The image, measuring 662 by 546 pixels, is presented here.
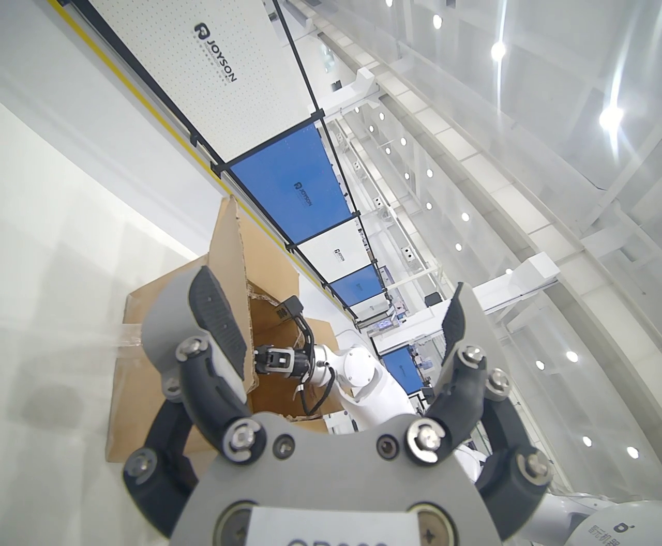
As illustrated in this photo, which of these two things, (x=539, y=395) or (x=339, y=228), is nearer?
(x=339, y=228)

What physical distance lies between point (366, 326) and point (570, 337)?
5.548 m

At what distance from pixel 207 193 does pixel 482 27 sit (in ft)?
32.214

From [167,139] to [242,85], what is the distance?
0.705 metres

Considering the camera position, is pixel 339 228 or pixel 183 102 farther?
pixel 339 228

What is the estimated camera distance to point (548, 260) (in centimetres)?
598.2

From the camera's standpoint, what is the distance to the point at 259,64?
177.9 cm

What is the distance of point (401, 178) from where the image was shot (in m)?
10.555

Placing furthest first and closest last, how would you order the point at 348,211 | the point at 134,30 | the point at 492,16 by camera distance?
the point at 492,16, the point at 348,211, the point at 134,30

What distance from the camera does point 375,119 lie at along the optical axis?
35.176ft

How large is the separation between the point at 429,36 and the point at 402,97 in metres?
2.180

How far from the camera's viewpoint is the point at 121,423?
0.948 feet

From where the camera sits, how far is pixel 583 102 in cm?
543.2

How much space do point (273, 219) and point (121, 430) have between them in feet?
9.546

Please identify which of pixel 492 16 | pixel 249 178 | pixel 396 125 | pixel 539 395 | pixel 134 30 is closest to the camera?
pixel 134 30

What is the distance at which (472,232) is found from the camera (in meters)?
8.583

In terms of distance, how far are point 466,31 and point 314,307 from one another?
32.646ft

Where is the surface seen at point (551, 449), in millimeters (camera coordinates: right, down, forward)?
(6624, 5462, 6992)

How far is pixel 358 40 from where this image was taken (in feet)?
33.444

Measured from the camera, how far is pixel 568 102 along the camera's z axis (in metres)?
5.752

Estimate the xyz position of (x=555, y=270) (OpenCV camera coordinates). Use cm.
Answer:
(538.6, -5.7, 585.5)

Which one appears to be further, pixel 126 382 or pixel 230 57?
pixel 230 57

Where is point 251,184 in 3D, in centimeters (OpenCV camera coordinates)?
(-89.1, -92.3, 255.1)
